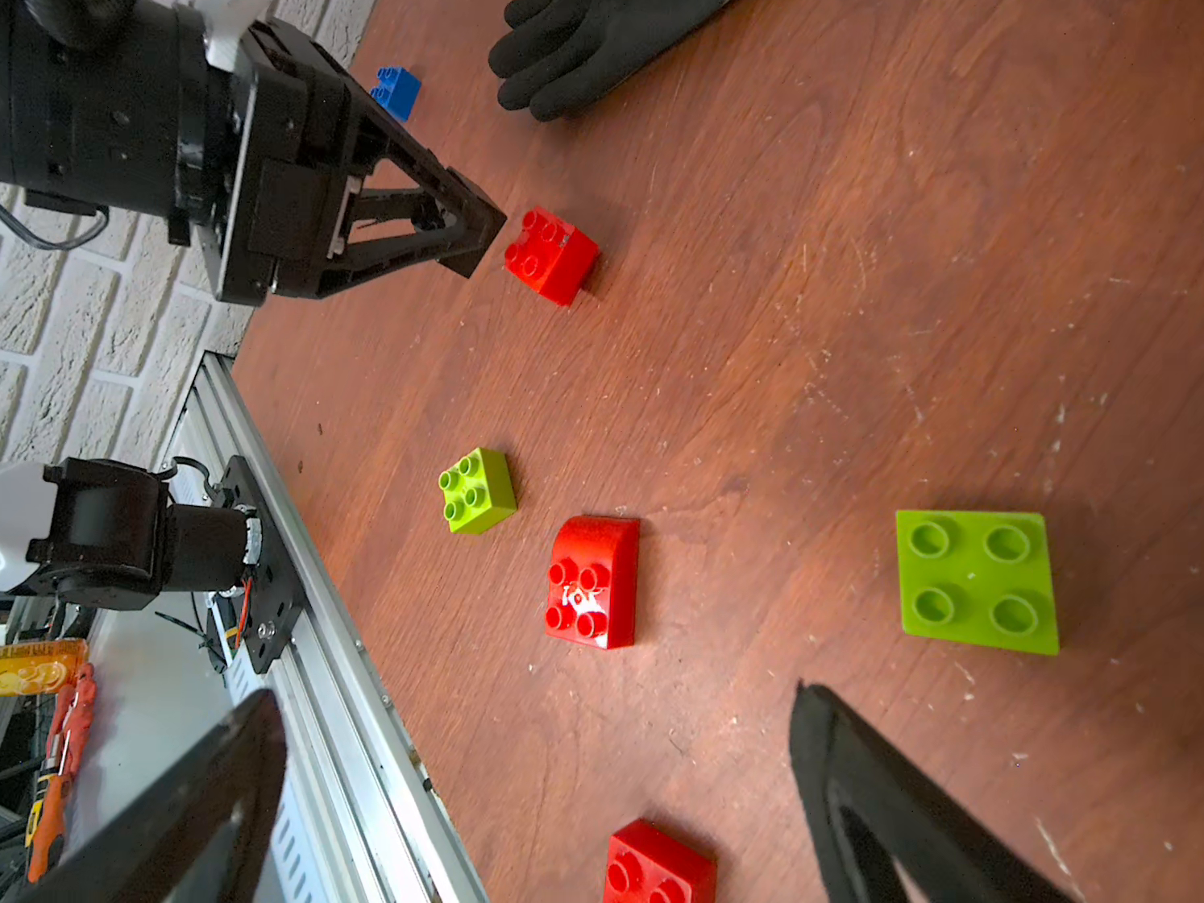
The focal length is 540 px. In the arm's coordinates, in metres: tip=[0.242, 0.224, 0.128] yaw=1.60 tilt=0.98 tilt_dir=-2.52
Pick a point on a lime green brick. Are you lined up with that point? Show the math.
Lime green brick: pixel (975, 580)
Where the gripper would land if it went straight down: (772, 658)
Offset right in the picture ≈ 0.060 m
Offset up in the picture ≈ 0.023 m
Picture right, in the arm's axes = (cos(yaw), sin(yaw)) = (cos(1.60), sin(1.60)) = (-0.029, 1.000)
Picture up, in the arm's axes = (-sin(yaw), cos(yaw)) = (-1.000, -0.029)
Move = offset right * picture right + offset up * picture up = 0.060 * (-0.029, 1.000) + 0.023 * (-1.000, -0.029) = (-0.025, 0.059) m
Target = tip + move = (0.242, 0.224) + (-0.025, 0.059) = (0.217, 0.283) m
Length of the move = sqrt((-0.025)^2 + 0.059^2) = 0.064 m
Lined up (within 0.02 m)? 0.064 >= 0.02, so no
